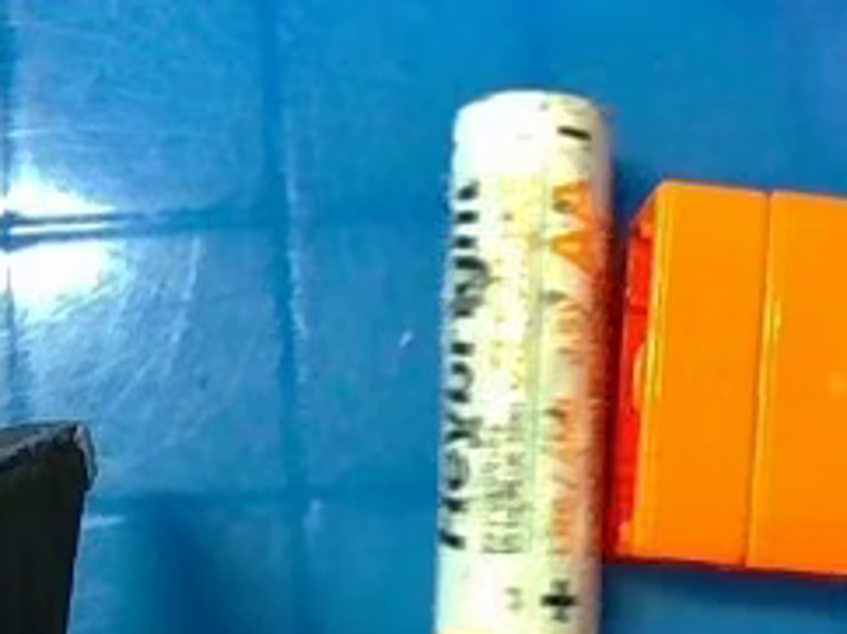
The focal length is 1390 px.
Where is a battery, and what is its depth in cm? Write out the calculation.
Position in the image: (526, 239)
Endpoints: (445, 372), (602, 376)
Size in pixels = sqrt((602 - 445)^2 + (376 - 372)^2) = 157 px
Real size: about 1.2 cm
Depth = focal length * real size / size in pixels = 1390 * 1.2 / 157 = 10.6 cm
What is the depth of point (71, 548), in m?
0.098
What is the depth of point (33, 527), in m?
0.089
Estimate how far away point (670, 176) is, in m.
0.123
